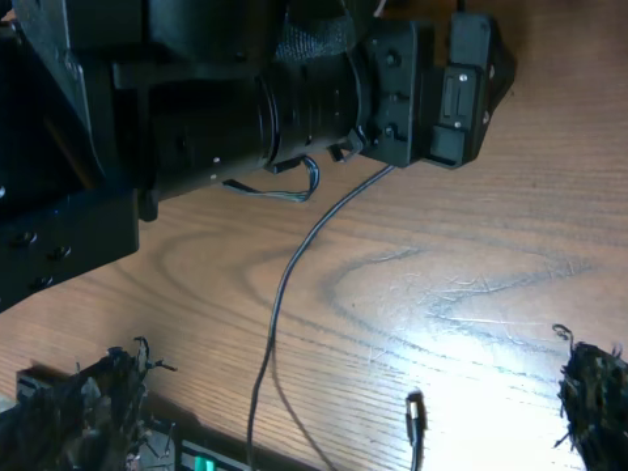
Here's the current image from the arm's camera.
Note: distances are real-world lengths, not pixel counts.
Prompt: Point x=547, y=162 to point x=421, y=240, how far? Use a full sentence.
Response: The real-world distance between point x=547, y=162 and point x=421, y=240 is approximately 0.101 metres.

Prompt: Tell me how far it is between point x=291, y=73 and point x=85, y=143. Tell me briefly.
Response: The distance of point x=291, y=73 from point x=85, y=143 is about 0.078 metres.

Prompt: How far is point x=85, y=143 from where the picture was taken? Tell me briefly.
Response: Point x=85, y=143 has a depth from the camera of 0.128 metres.

Prompt: What's the range from the camera to point x=421, y=240? Use a full sentence.
Response: The distance between the camera and point x=421, y=240 comes out to 0.317 metres.

Prompt: From the camera, how far is point x=73, y=266? Tell me briefly.
Response: Judging by eye, point x=73, y=266 is 0.130 metres from the camera.

Prompt: Looking at this photo, would you say point x=291, y=73 is nearer to the camera than point x=554, y=132? Reply YES or NO.
Response: YES.

Prompt: From where the camera stands, is point x=24, y=132 or point x=547, y=162 closer? Use a full sentence.
Response: For point x=24, y=132 versus point x=547, y=162, closer to the camera is point x=24, y=132.

